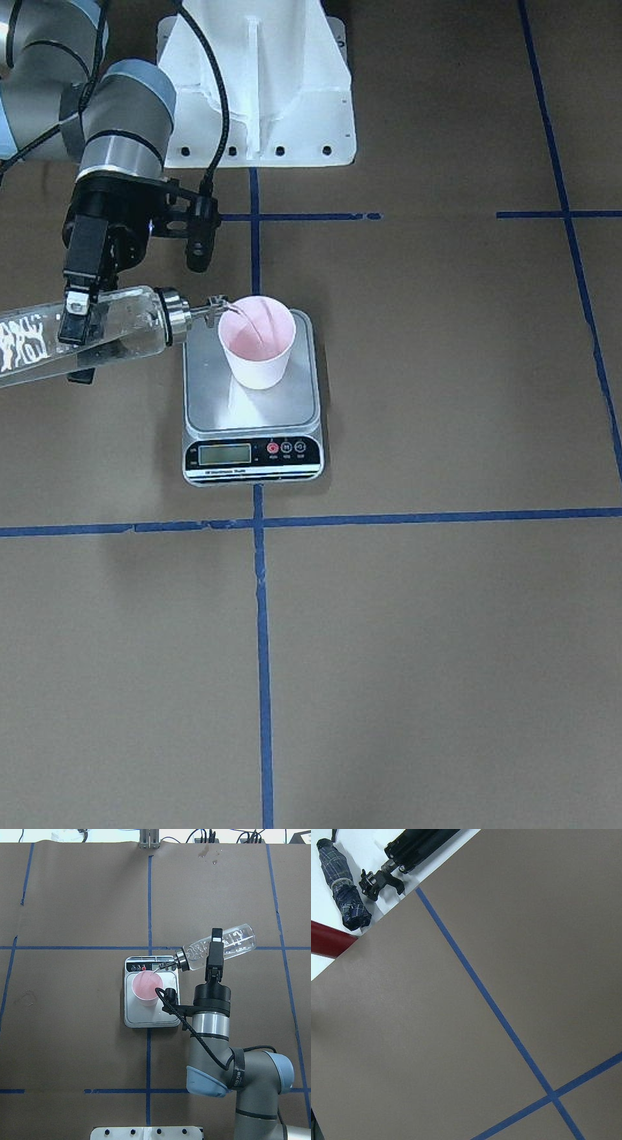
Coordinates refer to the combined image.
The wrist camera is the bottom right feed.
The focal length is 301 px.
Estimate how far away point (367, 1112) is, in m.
0.529
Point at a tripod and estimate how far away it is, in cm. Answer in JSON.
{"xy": [419, 844], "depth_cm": 61.3}
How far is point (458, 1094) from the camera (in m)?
0.470
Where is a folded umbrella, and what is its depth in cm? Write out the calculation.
Location: (341, 883)
Edges: (330, 888), (353, 879)
Size in the image = sqrt((353 - 330)**2 + (888 - 879)**2) = 25 px
True size ~ 5.4 cm
Distance = focal length * true size / size in the image = 301 * 5.4 / 25 = 65.0 cm
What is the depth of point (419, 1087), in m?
0.496
